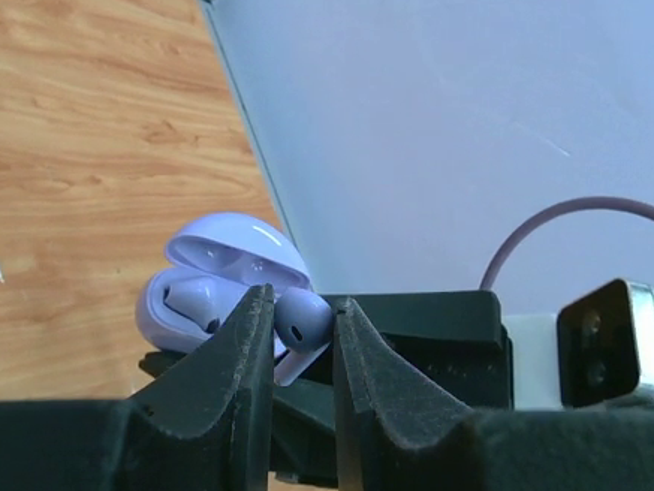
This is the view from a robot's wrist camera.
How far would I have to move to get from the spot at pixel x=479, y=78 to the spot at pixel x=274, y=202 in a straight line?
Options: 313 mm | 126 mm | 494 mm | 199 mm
313 mm
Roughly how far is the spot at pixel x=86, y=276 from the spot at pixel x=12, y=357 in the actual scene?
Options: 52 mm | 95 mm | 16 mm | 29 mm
95 mm
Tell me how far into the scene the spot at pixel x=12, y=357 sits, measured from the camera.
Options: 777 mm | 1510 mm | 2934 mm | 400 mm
400 mm
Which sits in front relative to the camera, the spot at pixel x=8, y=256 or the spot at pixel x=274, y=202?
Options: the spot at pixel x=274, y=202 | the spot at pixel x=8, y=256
the spot at pixel x=8, y=256
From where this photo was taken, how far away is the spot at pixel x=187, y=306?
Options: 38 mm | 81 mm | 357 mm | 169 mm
169 mm
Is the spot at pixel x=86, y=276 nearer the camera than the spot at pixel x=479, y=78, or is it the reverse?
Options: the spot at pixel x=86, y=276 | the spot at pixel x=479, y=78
the spot at pixel x=86, y=276
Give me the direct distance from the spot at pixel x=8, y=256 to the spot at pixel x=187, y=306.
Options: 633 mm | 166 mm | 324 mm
324 mm
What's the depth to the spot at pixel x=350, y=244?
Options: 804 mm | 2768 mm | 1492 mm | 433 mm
804 mm
